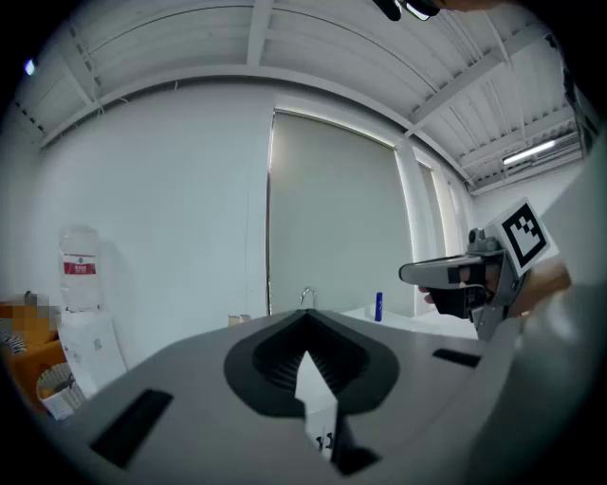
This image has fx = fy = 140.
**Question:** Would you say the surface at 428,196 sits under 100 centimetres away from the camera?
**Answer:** No.

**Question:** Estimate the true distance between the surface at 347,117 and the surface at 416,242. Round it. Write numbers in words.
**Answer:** One hundred forty-seven centimetres.

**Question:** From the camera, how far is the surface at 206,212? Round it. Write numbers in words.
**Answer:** Sixty-six centimetres.

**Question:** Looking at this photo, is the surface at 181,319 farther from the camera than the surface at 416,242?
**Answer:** No.

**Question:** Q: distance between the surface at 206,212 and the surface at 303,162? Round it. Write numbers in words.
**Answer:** Seventy-eight centimetres.

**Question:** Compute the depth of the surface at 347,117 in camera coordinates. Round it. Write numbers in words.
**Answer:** One hundred fifteen centimetres.

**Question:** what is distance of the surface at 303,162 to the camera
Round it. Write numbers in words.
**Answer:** One hundred three centimetres.

